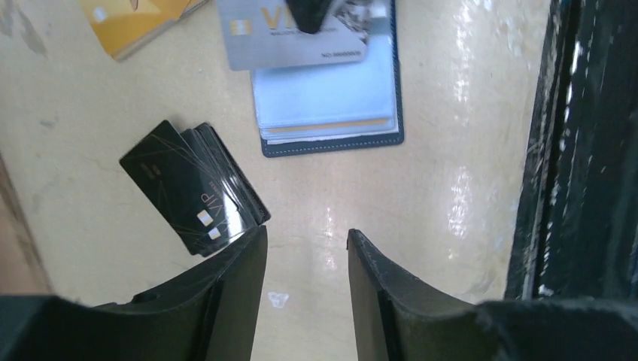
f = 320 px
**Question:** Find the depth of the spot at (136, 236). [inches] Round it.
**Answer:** Roughly 11 inches.

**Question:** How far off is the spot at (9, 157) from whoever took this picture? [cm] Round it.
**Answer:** Close to 26 centimetres.

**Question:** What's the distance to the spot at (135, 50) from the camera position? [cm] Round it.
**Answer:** Roughly 24 centimetres.

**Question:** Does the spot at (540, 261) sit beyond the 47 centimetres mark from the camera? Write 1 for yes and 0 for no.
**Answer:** 0

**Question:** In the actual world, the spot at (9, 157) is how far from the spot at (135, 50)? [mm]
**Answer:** 145 millimetres

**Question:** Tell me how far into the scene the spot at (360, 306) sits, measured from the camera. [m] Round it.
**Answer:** Roughly 0.10 metres from the viewpoint.

